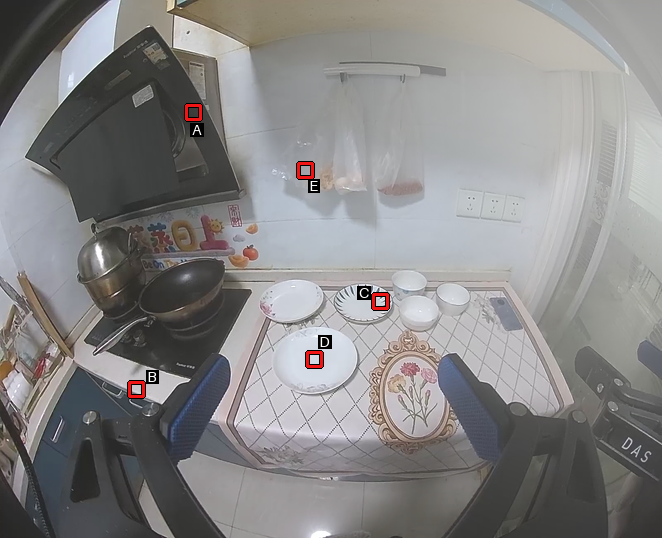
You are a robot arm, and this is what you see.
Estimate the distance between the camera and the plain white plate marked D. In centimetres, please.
It's 62.8cm away.
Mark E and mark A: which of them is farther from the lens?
Mark E is farther.
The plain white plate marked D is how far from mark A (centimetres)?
Approximately 69.3cm.
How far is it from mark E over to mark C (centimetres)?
It's about 45.2cm.
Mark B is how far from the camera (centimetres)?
The depth is 51.8cm.
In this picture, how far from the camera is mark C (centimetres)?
Maybe 79.1cm.
